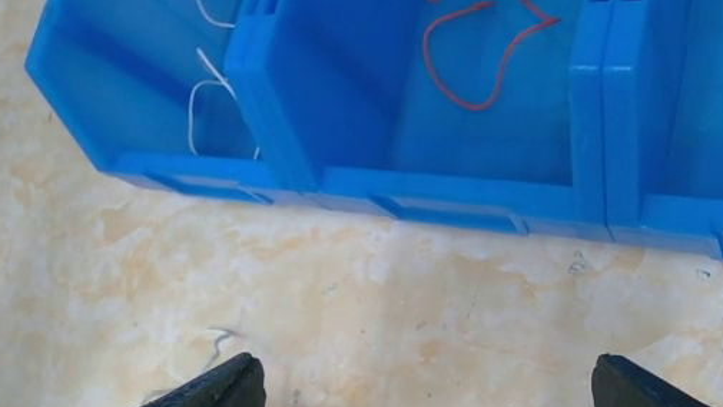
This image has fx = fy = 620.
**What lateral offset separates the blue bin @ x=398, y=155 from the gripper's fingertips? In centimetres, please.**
2.3 cm left, approximately.

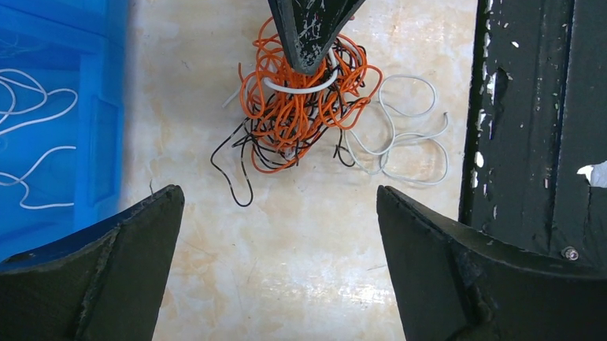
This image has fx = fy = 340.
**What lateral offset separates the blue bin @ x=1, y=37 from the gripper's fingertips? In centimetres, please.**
16.2 cm left, approximately.

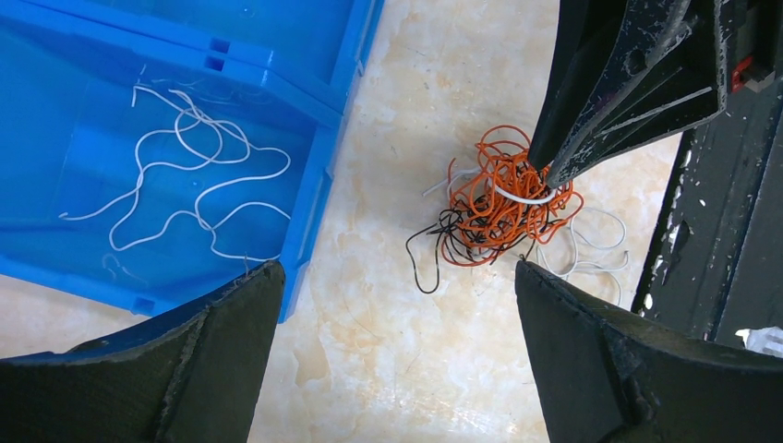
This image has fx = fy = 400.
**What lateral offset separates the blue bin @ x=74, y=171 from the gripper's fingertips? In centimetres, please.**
27.1 cm left, approximately.

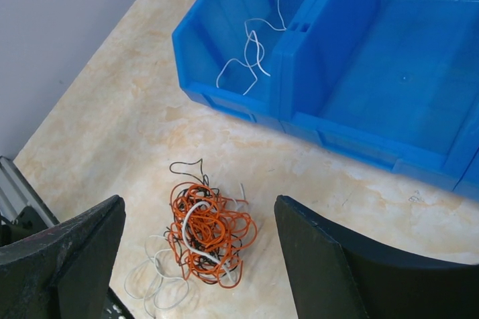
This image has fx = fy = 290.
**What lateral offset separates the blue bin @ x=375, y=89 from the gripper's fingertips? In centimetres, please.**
18.8 cm right, approximately.

